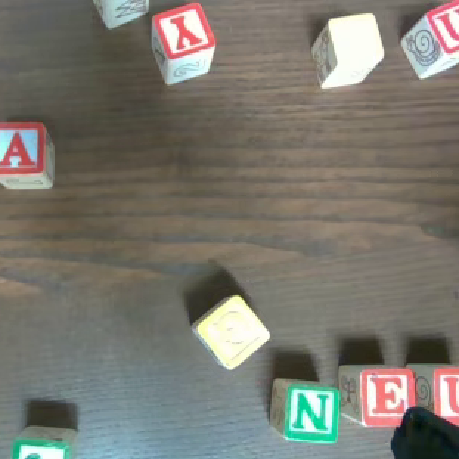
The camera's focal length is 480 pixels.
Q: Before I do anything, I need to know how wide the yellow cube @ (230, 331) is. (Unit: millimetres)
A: It measures about 31 mm.
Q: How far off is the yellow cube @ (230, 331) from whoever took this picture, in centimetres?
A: Approximately 26.1 cm.
